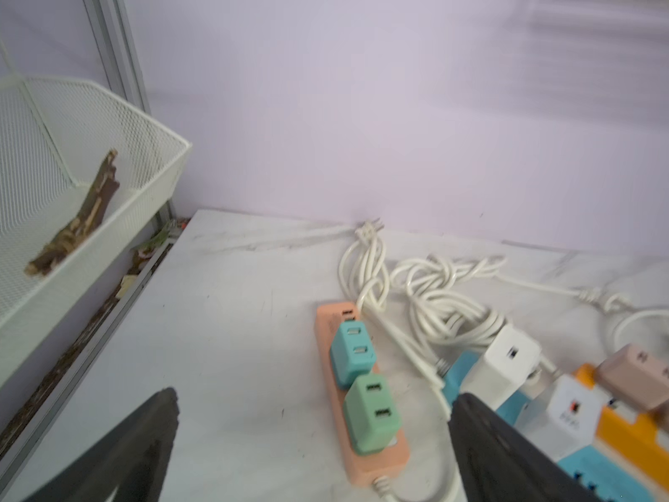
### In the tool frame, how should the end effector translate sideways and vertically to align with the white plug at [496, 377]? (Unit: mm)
It's 150 millimetres right and 109 millimetres down.

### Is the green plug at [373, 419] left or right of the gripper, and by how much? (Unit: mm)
Best guess: 40 millimetres right.

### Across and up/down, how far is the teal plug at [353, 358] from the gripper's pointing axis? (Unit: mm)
It's 30 millimetres right and 96 millimetres down in the gripper's frame.

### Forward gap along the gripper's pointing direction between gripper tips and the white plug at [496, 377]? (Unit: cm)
10.3 centimetres more.

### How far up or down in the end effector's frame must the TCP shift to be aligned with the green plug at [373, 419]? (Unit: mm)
Go 107 millimetres down.

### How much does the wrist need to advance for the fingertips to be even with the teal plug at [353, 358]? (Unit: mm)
Approx. 110 millimetres.

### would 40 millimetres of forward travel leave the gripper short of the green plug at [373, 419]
yes

